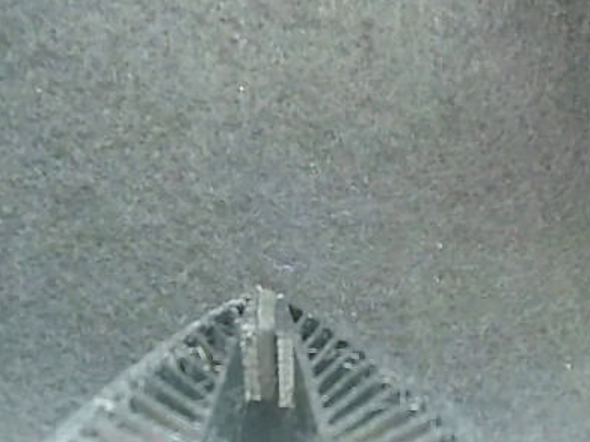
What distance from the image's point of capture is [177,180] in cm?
13.8

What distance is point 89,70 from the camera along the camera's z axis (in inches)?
5.51

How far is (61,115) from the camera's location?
5.48 inches

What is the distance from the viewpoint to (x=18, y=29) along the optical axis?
0.462ft

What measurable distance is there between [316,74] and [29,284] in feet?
0.232

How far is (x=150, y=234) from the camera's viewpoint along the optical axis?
0.450 feet

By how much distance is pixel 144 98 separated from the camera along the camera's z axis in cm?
13.9

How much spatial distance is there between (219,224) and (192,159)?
14 millimetres

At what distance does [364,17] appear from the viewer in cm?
14.1

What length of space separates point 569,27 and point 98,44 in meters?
0.097

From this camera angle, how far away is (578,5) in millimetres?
141

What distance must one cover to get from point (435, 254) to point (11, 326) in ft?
0.277

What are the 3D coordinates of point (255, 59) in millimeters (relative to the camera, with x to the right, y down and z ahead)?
(-8, -33, 140)

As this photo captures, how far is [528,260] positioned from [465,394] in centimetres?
2.9

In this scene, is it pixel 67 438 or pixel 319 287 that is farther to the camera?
pixel 319 287

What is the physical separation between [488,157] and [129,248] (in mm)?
74

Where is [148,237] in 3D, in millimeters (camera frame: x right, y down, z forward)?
(-29, 3, 137)

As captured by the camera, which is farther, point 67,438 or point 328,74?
point 328,74

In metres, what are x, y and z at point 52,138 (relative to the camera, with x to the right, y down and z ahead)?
(-0.049, -0.017, 0.139)

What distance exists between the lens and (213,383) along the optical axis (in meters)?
0.104
